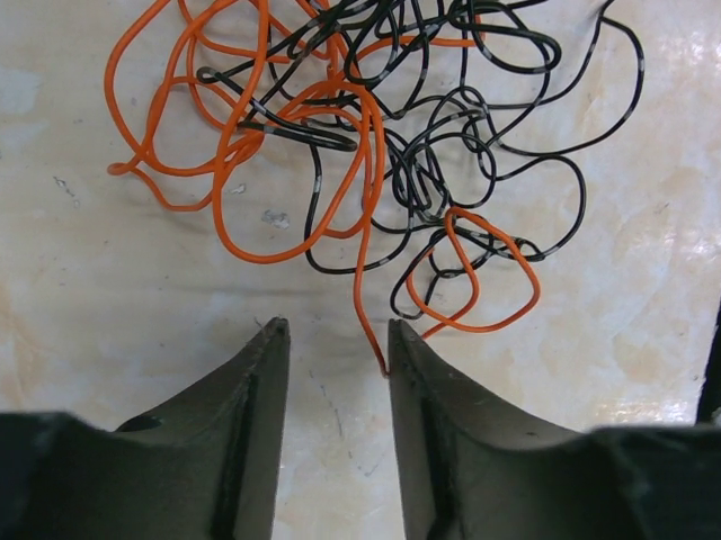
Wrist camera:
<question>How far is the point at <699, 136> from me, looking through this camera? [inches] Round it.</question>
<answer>7</answer>
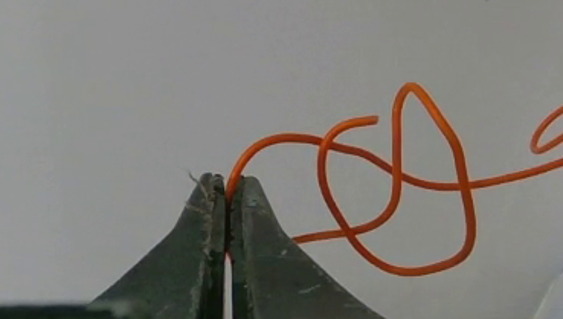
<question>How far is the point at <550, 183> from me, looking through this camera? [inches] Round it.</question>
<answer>23</answer>
